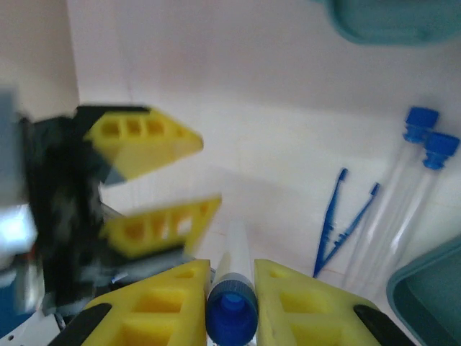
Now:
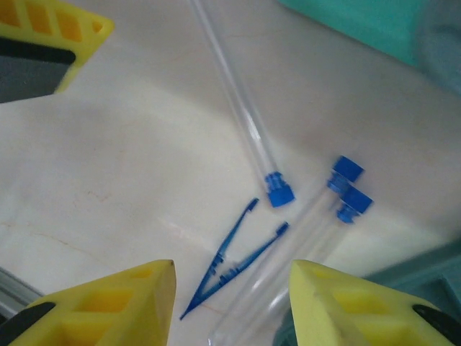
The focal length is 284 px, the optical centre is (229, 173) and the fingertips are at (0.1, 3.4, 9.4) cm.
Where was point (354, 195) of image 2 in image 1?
[433, 142]
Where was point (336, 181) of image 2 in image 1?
[411, 133]
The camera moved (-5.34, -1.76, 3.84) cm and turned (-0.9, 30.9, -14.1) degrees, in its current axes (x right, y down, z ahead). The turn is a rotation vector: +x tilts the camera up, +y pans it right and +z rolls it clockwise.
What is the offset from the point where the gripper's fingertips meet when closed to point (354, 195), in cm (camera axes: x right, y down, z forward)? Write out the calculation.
Match in image 1: (433, 142)
Lens distortion: small
Corrected for the turn = (433, 142) rotated by (0.9, -30.9, 14.1) degrees = (256, 168)
Disparity in x = 256 - 354 = -98 px
Pixels from centre = 256 - 229 = 27 px
Depth = (focal length * move right - pixels from centre * move ahead) / disparity = (284 * (-5.34) - 27 * 3.84) / (-98) = (-1516.56 - 103.68) / (-98) = -1620.24 / (-98) = 16.5 cm
Right of the camera = (x - centre x) * depth / focal length = (354 - 229) * 16.5 / 284 = 7.3 cm
Down from the camera = (y - centre y) * depth / focal length = (195 - 173) * 16.5 / 284 = 1.3 cm
Offset = (right, down, depth) - fingertips = (7.3, 1.3, 16.5) - (0.1, 3.4, 9.4) = (7.2, -2.1, 7.1) cm
Between the fingers? no
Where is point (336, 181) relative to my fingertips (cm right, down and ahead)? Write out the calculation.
Match in image 1: (411, 133)
Lens distortion: small
Corrected for the turn = (411, 133) rotated by (0.9, -30.9, 14.1) degrees = (243, 156)
Disparity in x = 243 - 336 = -93 px
Pixels from centre = 243 - 229 = 14 px
Depth = (focal length * move right - pixels from centre * move ahead) / disparity = (284 * (-5.34) - 14 * 3.84) / (-93) = (-1516.56 - 53.76) / (-93) = -1570.32 / (-93) = 16.9 cm
Right of the camera = (x - centre x) * depth / focal length = (336 - 229) * 16.9 / 284 = 6.4 cm
Down from the camera = (y - centre y) * depth / focal length = (181 - 173) * 16.9 / 284 = 0.5 cm
Offset = (right, down, depth) - fingertips = (6.4, 0.5, 16.9) - (0.1, 3.4, 9.4) = (6.3, -2.9, 7.5) cm
Between the fingers? no
